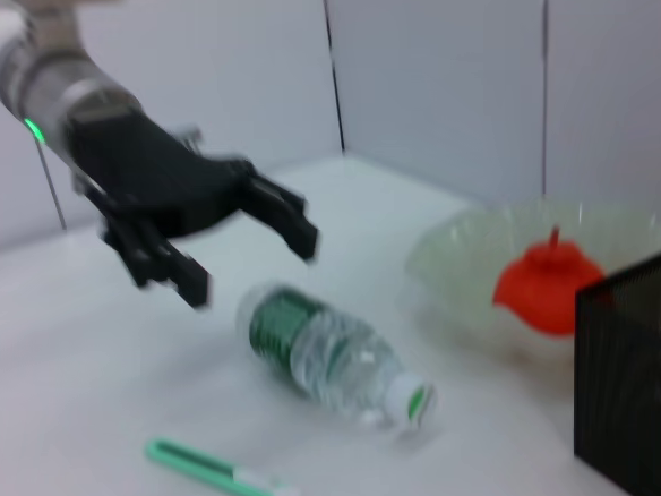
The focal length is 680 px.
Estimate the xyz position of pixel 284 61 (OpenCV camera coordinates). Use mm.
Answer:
(-62, -255, 942)

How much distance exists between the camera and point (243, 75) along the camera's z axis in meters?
0.919

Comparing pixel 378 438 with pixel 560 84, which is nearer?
pixel 378 438

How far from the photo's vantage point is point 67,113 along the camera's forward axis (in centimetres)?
42.2

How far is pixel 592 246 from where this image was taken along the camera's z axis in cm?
58.0

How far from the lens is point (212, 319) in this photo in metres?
0.617

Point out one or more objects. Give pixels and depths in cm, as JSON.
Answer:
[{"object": "knife", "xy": [220, 475], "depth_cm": 41.9}]

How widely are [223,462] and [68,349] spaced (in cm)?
24.2

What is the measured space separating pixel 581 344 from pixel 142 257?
0.238 metres

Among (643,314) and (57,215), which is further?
(57,215)

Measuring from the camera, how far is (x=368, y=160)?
3.203ft

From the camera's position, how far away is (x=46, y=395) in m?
0.541

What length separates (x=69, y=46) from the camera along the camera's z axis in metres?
0.443

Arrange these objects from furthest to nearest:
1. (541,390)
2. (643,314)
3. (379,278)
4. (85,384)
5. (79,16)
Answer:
(79,16), (379,278), (85,384), (541,390), (643,314)

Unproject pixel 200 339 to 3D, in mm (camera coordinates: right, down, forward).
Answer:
(-111, 78, 588)

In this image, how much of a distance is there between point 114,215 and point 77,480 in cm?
18.5

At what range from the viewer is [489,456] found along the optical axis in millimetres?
415

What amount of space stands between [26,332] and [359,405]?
355mm
